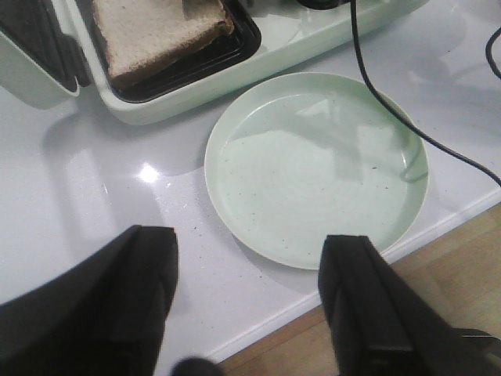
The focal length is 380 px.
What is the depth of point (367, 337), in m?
0.073
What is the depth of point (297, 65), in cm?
39.5
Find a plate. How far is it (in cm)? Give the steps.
Location: (310, 162)
Opposite edges: (237, 99), (388, 247)
Apparent size = √((388 - 237)² + (247 - 99)²) = 211 px
True size ≈ 18.1 cm
Depth = focal length · true size / apparent size = 380 · 18.1 / 211 = 32.6 cm
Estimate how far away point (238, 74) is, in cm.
33.4
